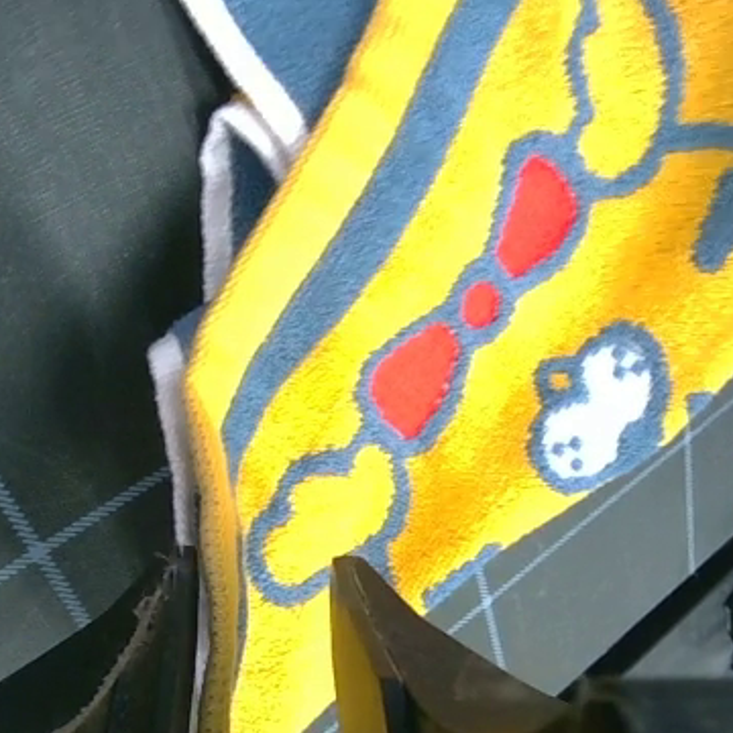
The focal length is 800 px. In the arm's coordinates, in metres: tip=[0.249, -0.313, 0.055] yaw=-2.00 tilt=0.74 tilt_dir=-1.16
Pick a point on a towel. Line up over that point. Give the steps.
Towel: pixel (560, 198)
Going straight down, the gripper lands at: (226, 542)
Gap right in the image ≈ 0.085 m
Gap up in the image ≈ 0.065 m
Image right, in the arm's axes = (cos(yaw), sin(yaw)) = (cos(-2.00), sin(-2.00)) = (-0.416, -0.909)
Image up, in the arm's axes = (-sin(yaw), cos(yaw)) = (0.909, -0.416)
Move = gap right × image right + gap up × image up = 0.085 × (-0.416, -0.909) + 0.065 × (0.909, -0.416) = (0.024, -0.104) m
New position = tip + move = (0.249, -0.313) + (0.024, -0.104) = (0.273, -0.417) m
Distance to move = √(0.024² + (-0.104)²) = 0.107 m
Lined up before moving (within 0.02 m)? 0.107 ≥ 0.02, so no
